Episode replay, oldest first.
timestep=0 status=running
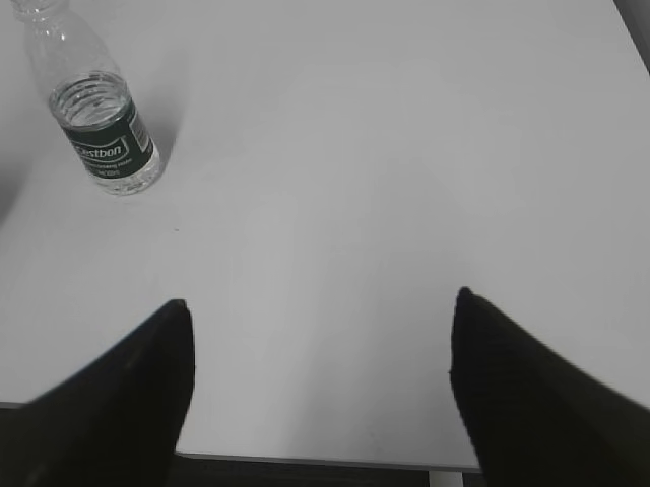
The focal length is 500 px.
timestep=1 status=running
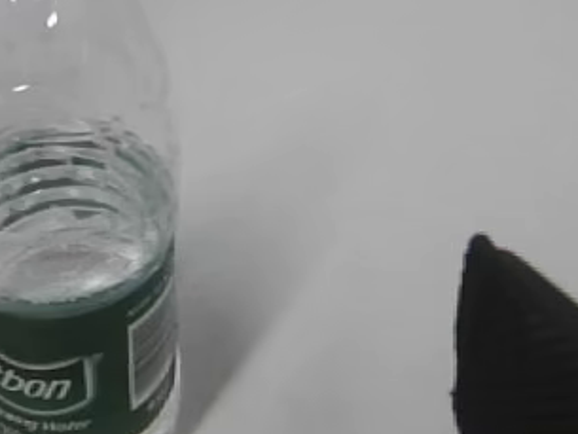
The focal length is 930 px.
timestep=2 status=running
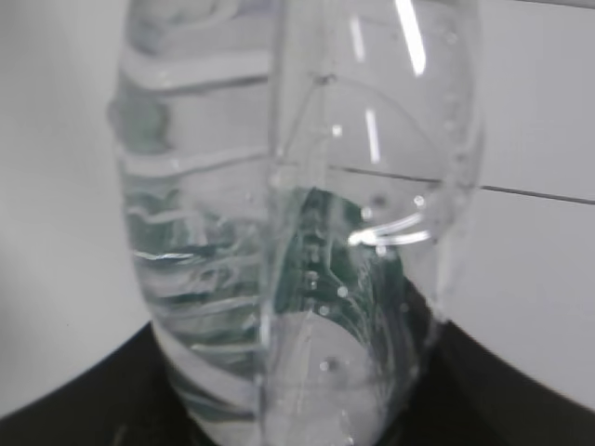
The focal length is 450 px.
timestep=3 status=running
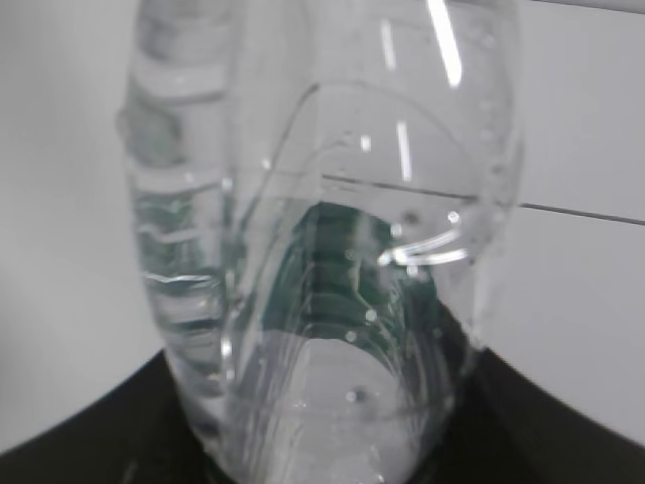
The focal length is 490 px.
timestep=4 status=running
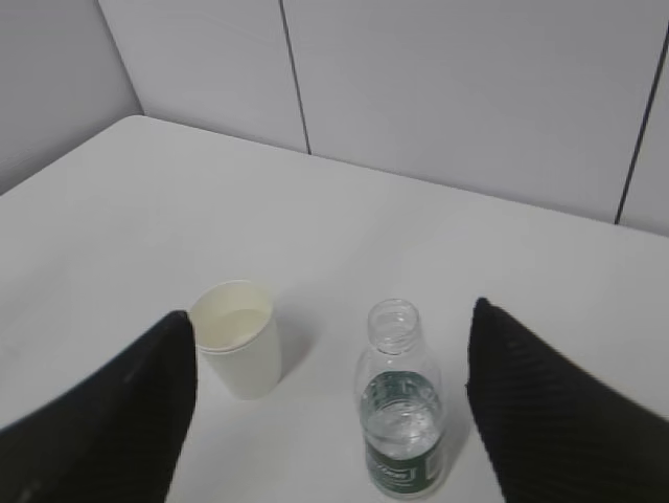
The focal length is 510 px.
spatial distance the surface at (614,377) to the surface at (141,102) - 34.6 in
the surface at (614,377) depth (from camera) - 16.9 in
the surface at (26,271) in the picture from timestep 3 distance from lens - 9.4 in
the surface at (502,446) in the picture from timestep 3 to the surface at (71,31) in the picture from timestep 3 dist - 10.6 in
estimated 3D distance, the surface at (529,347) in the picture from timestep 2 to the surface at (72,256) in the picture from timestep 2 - 12.2 in
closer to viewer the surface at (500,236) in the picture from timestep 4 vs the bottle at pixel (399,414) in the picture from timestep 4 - The bottle at pixel (399,414) in the picture from timestep 4
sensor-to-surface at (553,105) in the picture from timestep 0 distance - 18.6 in
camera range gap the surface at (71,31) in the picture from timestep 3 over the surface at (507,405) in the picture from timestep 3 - 6.9 in
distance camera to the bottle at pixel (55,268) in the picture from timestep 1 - 7.6 in
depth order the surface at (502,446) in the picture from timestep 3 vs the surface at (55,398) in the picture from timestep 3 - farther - The surface at (55,398) in the picture from timestep 3
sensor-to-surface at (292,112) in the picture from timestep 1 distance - 15.4 in
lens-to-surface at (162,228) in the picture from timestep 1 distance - 8.0 in
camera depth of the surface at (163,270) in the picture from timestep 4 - 24.4 in
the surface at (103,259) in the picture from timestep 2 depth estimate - 12.4 in
